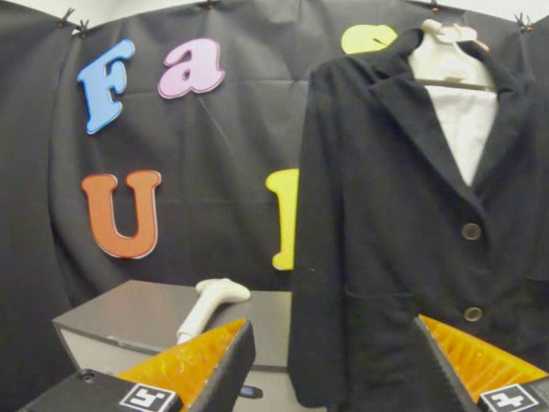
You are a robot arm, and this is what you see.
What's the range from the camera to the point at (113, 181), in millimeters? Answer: Looks like 860 millimeters.
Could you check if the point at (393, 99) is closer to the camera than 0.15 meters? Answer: No.
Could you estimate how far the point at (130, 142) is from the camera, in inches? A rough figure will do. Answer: 33 inches, roughly.
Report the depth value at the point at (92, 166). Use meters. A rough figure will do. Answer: Approximately 0.86 meters.
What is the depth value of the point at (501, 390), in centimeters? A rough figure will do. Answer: I'd estimate 6 centimeters.
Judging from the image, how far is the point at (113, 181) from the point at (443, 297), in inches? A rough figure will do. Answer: About 36 inches apart.
